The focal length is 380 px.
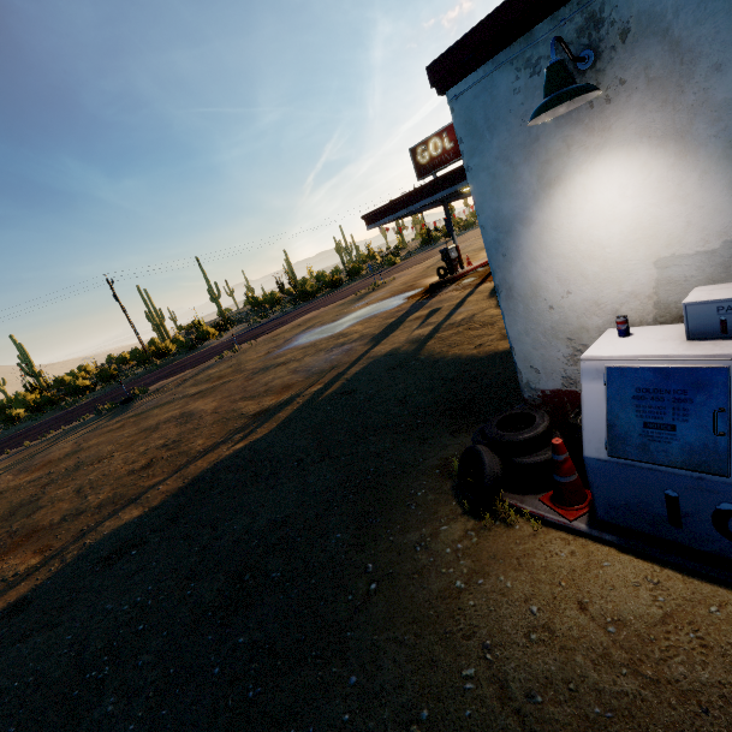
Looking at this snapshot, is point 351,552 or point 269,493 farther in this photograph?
point 269,493

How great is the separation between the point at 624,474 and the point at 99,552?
320 inches

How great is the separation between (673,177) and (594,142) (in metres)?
0.63

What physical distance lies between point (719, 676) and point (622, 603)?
1.93ft

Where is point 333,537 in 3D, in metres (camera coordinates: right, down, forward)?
(-0.41, 2.18, 4.83)

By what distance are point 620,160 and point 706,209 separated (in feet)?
2.26

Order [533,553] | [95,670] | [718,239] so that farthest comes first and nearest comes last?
[95,670] > [533,553] > [718,239]

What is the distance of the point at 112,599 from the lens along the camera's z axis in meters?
5.30

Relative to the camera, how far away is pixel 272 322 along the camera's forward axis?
32621 millimetres

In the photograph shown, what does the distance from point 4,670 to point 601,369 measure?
761cm

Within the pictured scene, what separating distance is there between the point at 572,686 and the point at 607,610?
0.61 m

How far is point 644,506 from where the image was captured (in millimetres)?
3034

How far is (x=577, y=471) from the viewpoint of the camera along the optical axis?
3812 millimetres

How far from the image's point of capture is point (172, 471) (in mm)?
9211

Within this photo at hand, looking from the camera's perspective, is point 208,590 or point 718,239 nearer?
point 718,239

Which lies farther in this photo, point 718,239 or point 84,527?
point 84,527

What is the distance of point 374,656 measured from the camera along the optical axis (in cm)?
325

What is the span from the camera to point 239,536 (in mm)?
5644

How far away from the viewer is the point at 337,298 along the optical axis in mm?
31576

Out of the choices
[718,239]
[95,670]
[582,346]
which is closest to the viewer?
[718,239]

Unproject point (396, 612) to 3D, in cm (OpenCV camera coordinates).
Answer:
(28, 229, 354)

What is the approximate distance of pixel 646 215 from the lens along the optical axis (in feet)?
9.86

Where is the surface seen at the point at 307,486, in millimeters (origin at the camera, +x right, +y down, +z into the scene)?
(-968, 1970, 6249)
